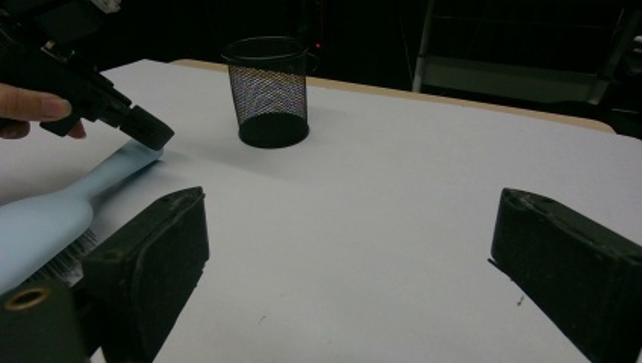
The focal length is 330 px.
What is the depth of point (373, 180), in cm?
31.1
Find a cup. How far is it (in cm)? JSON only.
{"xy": [268, 91], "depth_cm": 32.3}
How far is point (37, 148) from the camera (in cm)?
35.8
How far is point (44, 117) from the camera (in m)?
0.221
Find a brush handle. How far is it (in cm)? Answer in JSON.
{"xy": [140, 155], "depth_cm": 30.8}
